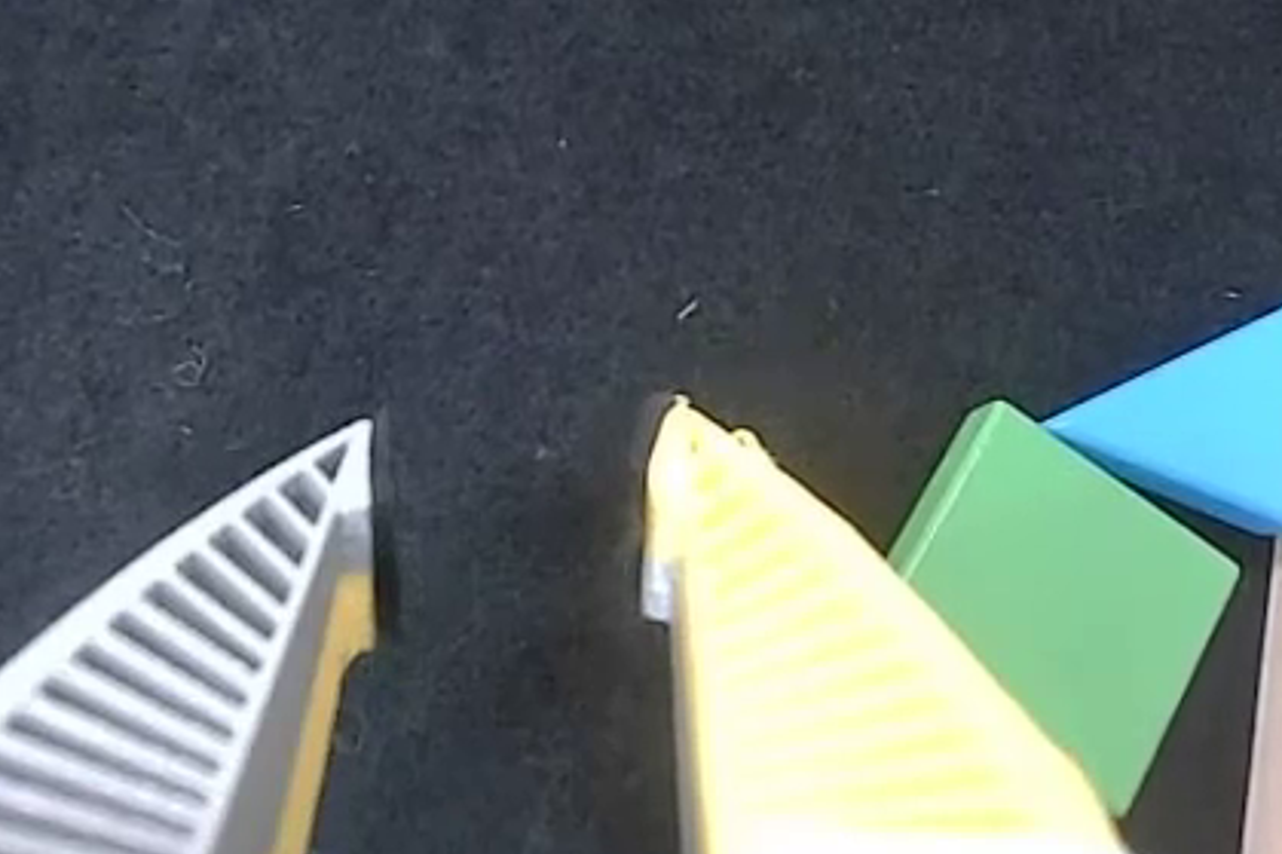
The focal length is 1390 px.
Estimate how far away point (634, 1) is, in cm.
19.2
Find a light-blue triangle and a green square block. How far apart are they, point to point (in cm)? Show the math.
Light-blue triangle: pixel (1216, 411), depth ≈ 17.6 cm
Green square block: pixel (1063, 580), depth ≈ 16.2 cm
Difference in the image plane ≈ 3.1 cm
Depth difference = 17.6 − 16.2 = 1.4 cm
Straight-line distance = √(difference in the image plane² + depth difference²) = √(3.1² + 1.4²) = 3.4 cm
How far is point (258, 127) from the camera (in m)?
0.180
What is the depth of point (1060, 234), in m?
0.188
